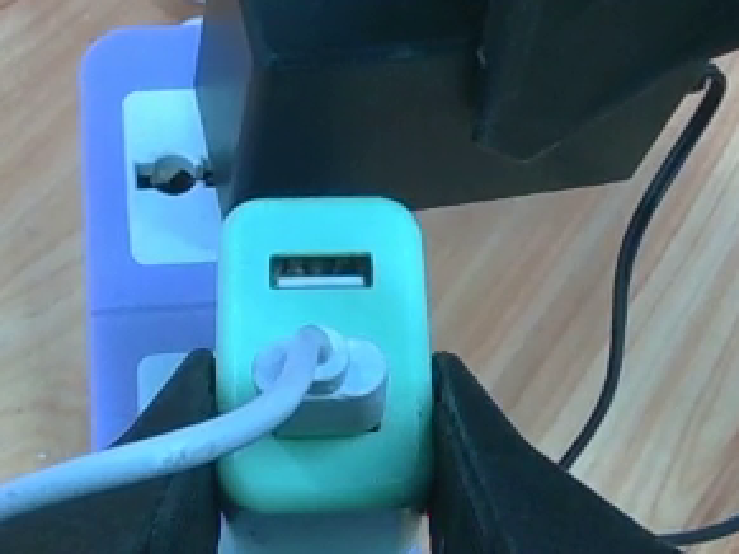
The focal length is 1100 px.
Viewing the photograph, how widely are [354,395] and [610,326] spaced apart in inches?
4.84

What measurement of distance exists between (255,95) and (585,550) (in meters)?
0.081

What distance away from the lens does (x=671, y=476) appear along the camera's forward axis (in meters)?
0.218

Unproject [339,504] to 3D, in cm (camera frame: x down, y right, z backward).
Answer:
(2.5, -0.3, -12.3)

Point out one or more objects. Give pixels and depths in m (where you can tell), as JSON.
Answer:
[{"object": "white cable", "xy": [120, 463]}, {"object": "mint-green USB charger plug", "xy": [323, 479], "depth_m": 0.122}]

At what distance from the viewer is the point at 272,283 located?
134 mm

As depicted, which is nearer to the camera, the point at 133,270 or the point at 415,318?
the point at 415,318

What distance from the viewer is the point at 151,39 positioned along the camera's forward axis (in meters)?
0.196

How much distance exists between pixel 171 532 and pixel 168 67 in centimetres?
12.1

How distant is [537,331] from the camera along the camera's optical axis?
22.5 centimetres

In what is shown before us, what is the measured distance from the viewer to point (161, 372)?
0.171 meters

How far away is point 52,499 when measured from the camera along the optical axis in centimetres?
9.5

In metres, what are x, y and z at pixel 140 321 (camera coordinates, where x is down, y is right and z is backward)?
(0.007, -0.037, -0.175)

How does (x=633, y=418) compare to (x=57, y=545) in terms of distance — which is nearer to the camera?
(x=57, y=545)

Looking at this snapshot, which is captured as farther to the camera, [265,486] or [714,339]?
[714,339]

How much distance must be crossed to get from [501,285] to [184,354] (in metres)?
0.079

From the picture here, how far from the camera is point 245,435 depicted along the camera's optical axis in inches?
4.24

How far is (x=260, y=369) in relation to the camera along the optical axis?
121 mm
